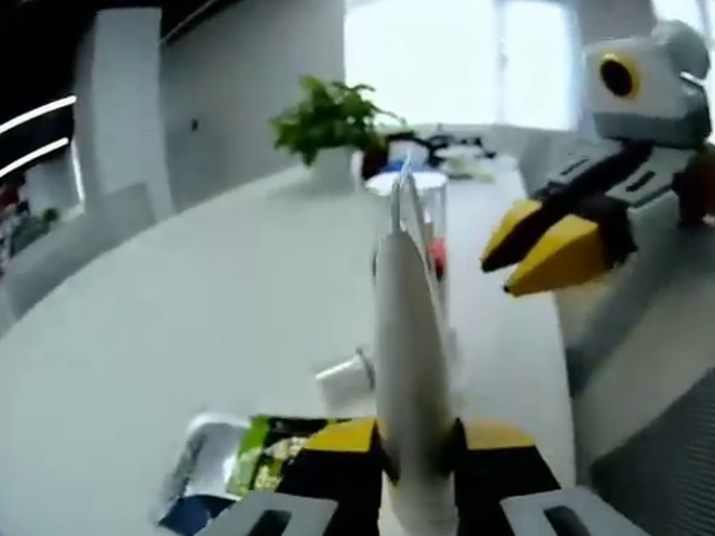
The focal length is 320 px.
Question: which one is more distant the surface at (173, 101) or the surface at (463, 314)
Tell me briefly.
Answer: The surface at (173, 101) is more distant.

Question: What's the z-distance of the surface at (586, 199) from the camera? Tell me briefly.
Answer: Its depth is about 12.4 cm.

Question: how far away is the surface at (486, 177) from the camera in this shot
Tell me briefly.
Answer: 92.5 cm or so.

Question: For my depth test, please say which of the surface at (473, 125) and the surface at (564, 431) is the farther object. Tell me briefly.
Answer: The surface at (473, 125) sits farther back.

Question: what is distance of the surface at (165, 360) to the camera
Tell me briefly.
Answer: 30.1 cm or so.

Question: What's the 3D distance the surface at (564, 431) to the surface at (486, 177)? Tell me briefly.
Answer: Around 90.3 cm.

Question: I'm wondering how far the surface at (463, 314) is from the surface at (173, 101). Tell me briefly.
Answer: That's roughly 351.1 cm.

